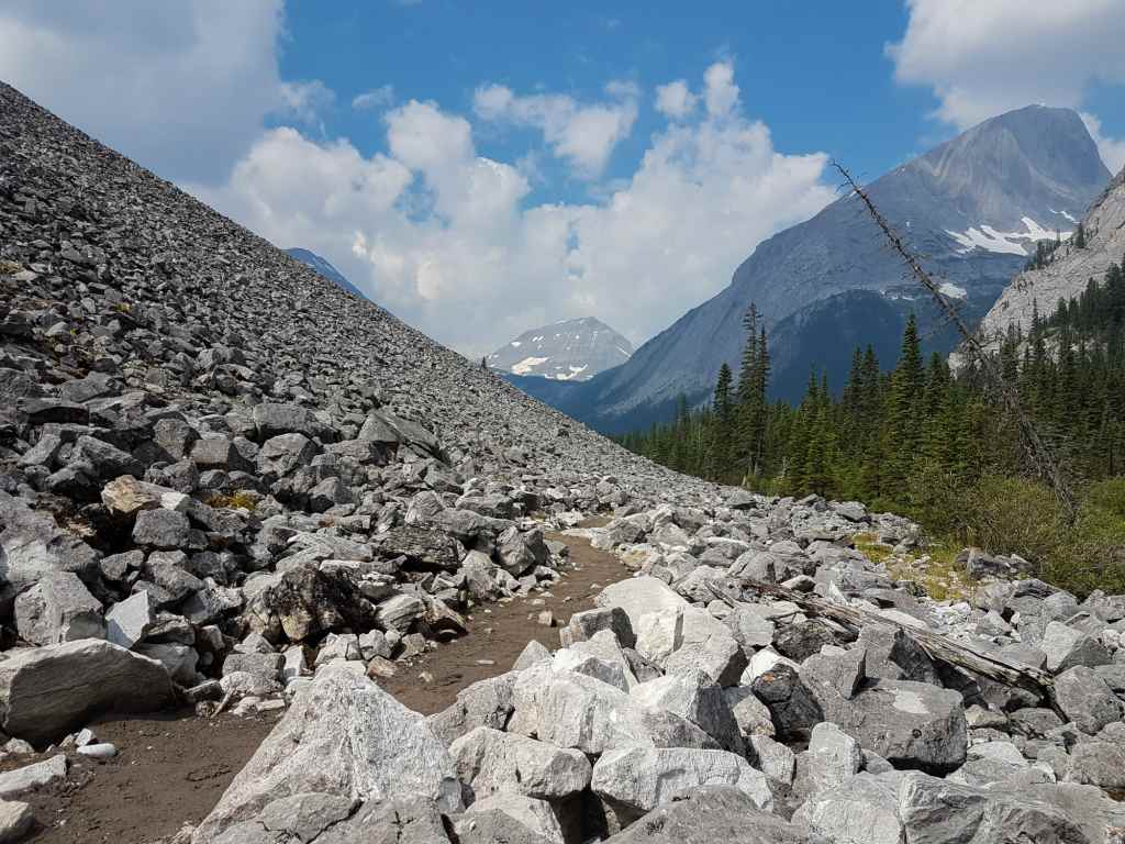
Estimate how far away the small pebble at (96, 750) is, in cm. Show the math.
Edge pixels: (76, 752), (117, 750)
Actual size ≈ 37.7 cm
Apparent size = √((117 - 76)² + (752 - 750)²) = 41 px
Focal length ≈ 610 px
Distance = focal length × actual size / apparent size = 610 × 37.7 / 41 = 560.9 cm
